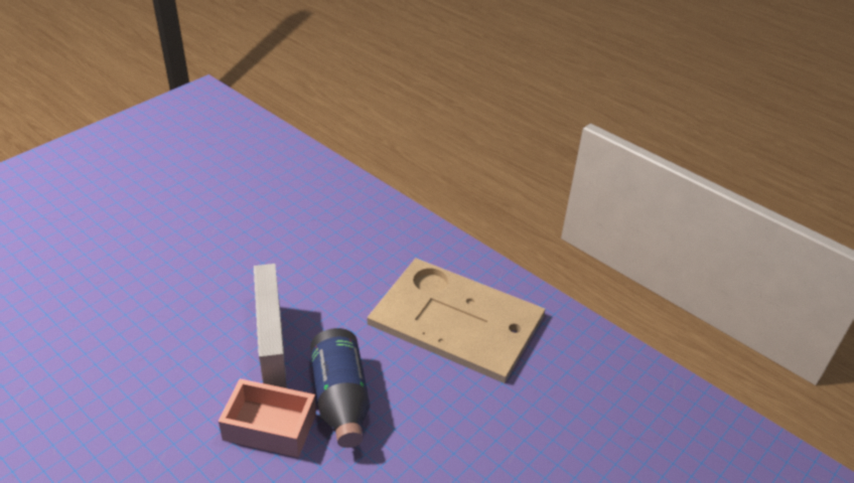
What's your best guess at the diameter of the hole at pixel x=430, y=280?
Roughly 50 millimeters.
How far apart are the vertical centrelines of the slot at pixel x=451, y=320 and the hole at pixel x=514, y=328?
Roughly 87 millimeters.
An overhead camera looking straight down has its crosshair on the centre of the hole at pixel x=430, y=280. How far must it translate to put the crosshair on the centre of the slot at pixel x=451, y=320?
Roughly 82 millimeters.
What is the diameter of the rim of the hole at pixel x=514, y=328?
Roughly 17 millimeters.
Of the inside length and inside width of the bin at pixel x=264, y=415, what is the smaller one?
Roughly 52 millimeters.
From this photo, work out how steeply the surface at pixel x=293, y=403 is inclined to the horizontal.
Roughly 90°.
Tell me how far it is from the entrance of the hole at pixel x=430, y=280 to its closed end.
Roughly 13 millimeters.
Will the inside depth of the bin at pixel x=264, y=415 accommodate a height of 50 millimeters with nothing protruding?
No.
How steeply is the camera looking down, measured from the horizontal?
Roughly 42°.
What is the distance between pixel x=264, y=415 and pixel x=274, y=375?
Roughly 50 millimeters.
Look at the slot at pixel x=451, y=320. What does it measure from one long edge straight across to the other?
Roughly 48 millimeters.
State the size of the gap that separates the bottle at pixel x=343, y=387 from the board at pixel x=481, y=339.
Roughly 56 millimeters.
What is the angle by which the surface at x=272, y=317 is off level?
Roughly 0°.
